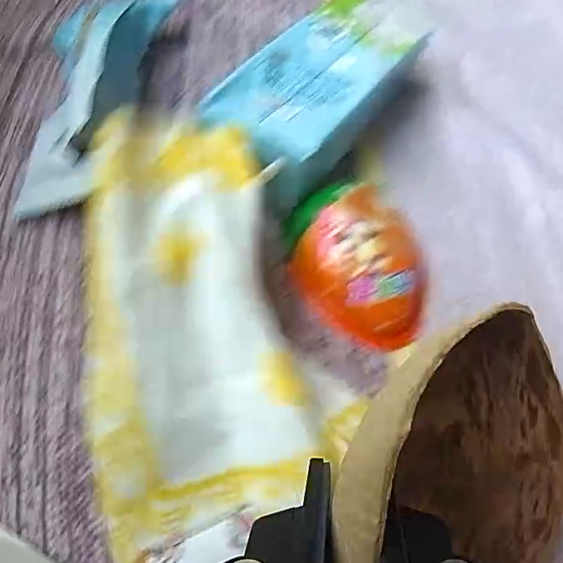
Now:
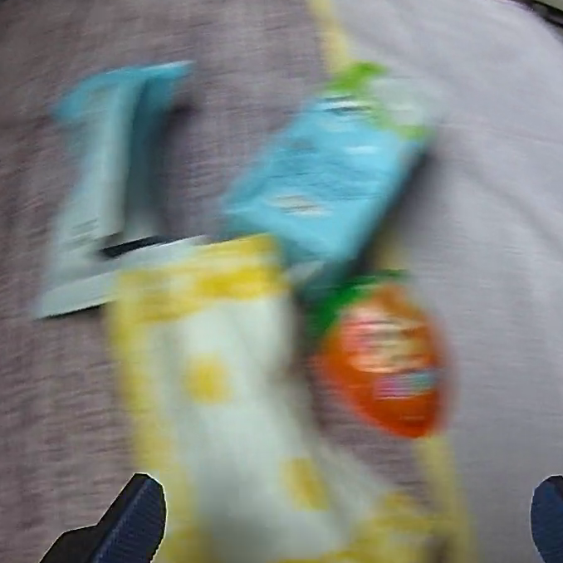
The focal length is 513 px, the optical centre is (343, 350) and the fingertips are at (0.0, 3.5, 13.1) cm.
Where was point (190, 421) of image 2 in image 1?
[148, 303]
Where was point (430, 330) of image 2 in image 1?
[406, 235]
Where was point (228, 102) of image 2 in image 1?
[219, 32]
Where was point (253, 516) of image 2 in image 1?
[205, 414]
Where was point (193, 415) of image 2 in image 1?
[151, 297]
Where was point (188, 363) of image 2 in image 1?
[151, 240]
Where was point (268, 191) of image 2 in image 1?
[246, 97]
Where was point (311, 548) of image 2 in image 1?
[263, 455]
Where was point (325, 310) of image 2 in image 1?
[296, 215]
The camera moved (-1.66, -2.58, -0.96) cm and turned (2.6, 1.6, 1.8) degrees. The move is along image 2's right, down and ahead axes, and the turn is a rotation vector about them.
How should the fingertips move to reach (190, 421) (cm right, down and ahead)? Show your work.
In image 1: (148, 303)
Lens distortion: small
Without the rotation = (148, 303) rotated by (-2.6, -1.6, -1.8) degrees = (131, 332)
Disparity in y = 332 - 421 = -89 px
Pixels from centre = 332 - 350 = -18 px
Depth = (focal length * move down - pixels from centre * move ahead) / disparity = (513 * (-2.58) - (-18) * (-0.96)) / (-89) = (-1323.54 - 17.28) / (-89) = -1340.82 / (-89) = 15.1 cm
Right of the camera ≈ -4.7 cm
Down from the camera ≈ 2.2 cm
From the fingertips = (right, down, depth) - fingertips = (-4.7, 2.2, 15.1) - (0.0, 3.5, 13.1) = (-4.7, -1.3, 2.0) cm
Is that point where the fingertips would close? no
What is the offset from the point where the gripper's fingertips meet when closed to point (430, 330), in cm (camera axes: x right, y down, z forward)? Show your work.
In image 1: (406, 235)
Lens distortion: small
Without the rotation = (406, 235) rotated by (-2.6, -1.6, -1.8) degrees = (388, 258)
Disparity in y = 258 - 330 = -72 px
Pixels from centre = 258 - 350 = -92 px
Depth = (focal length * move down - pixels from centre * move ahead) / disparity = (513 * (-2.58) - (-92) * (-0.96)) / (-72) = (-1323.54 - 88.32) / (-72) = -1411.86 / (-72) = 19.6 cm
Right of the camera = (x - centre x) * depth / focal length = (430 - 343) * 19.6 / 513 = 3.3 cm
Down from the camera = (y - centre y) * depth / focal length = (330 - 350) * 19.6 / 513 = -0.8 cm
From the fingertips = (right, down, depth) - fingertips = (3.3, -0.8, 19.6) - (0.0, 3.5, 13.1) = (3.3, -4.3, 6.5) cm
Is that point where the fingertips would close? no
